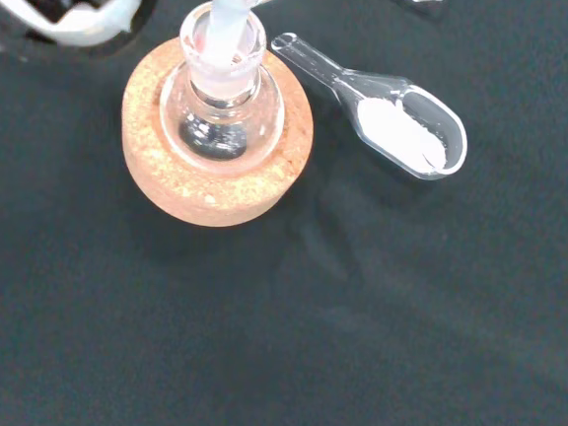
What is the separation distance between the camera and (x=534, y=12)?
352 mm

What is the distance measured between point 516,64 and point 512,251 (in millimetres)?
109

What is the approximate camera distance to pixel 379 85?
0.287 metres

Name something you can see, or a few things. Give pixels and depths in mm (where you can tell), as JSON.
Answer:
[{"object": "cork ring", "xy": [216, 200]}, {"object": "flask", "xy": [220, 110], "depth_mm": 226}]

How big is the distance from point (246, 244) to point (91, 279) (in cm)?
6.6

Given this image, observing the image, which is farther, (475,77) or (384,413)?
(475,77)

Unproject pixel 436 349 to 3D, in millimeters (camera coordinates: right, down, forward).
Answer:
(69, 62, 276)

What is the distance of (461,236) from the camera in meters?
0.296

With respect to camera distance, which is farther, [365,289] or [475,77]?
[475,77]

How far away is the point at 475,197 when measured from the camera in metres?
0.305

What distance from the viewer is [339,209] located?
283 mm

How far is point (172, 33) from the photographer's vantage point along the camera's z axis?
285 mm

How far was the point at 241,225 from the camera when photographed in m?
0.267

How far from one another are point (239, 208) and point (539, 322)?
0.528ft

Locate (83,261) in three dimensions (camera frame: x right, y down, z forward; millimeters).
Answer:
(-81, 20, 245)

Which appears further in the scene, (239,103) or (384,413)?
(384,413)

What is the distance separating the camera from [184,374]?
24.3cm

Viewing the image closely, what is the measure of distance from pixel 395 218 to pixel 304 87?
0.078m
